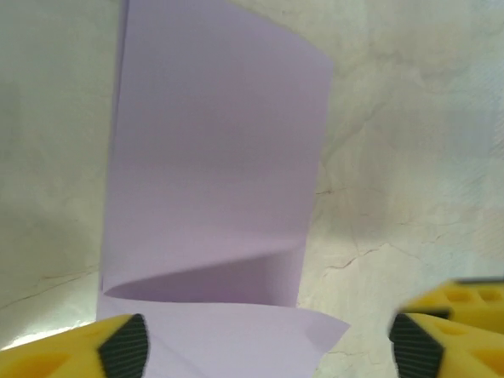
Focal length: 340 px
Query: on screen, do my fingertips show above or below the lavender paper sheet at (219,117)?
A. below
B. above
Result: A
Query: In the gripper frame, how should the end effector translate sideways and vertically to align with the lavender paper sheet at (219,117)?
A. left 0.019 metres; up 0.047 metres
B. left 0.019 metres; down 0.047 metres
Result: A
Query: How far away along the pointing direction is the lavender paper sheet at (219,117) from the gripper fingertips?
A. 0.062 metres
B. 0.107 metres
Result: A
